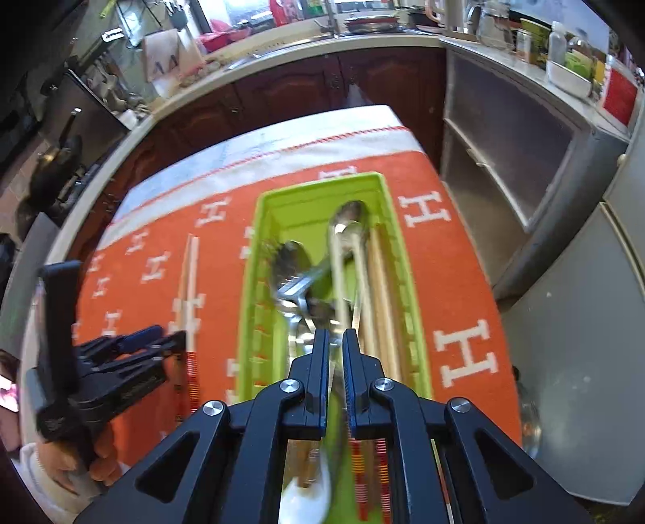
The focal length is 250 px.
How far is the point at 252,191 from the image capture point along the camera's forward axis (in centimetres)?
30.6

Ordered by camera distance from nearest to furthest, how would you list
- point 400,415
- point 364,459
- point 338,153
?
point 400,415, point 364,459, point 338,153

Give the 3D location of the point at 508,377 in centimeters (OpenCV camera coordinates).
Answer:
(13.6, 7.9, 14.6)

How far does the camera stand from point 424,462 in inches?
1.81

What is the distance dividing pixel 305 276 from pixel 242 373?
0.299 feet

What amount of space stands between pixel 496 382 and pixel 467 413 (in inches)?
4.93

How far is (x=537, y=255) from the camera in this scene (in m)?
0.473

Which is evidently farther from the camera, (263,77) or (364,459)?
(263,77)

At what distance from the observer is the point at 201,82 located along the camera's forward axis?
25.33 inches

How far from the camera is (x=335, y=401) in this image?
0.160 metres

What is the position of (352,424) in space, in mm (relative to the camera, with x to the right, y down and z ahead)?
(6, 47, 67)

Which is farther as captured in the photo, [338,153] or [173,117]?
[173,117]

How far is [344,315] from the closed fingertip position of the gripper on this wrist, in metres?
0.051

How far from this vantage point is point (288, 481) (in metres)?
0.134

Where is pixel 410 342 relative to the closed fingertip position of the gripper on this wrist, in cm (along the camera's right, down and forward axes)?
(4.9, 0.7, 2.2)

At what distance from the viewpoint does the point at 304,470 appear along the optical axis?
13.1 centimetres

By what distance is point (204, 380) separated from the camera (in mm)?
191

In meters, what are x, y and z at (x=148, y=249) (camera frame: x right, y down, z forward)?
(-0.286, -0.041, 0.303)

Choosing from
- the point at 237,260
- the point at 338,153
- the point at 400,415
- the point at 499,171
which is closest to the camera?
the point at 400,415

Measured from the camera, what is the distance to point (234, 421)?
0.214 feet

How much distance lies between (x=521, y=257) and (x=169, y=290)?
0.731 m

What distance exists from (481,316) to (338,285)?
0.121 metres

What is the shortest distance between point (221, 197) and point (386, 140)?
0.252 metres

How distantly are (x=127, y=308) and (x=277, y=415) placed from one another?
33.0 cm

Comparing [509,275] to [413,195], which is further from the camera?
[509,275]

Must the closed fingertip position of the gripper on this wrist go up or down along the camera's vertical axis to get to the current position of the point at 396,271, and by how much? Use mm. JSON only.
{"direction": "up", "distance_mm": 40}

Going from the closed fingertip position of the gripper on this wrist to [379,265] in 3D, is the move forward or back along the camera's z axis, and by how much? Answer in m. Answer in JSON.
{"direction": "forward", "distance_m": 0.078}
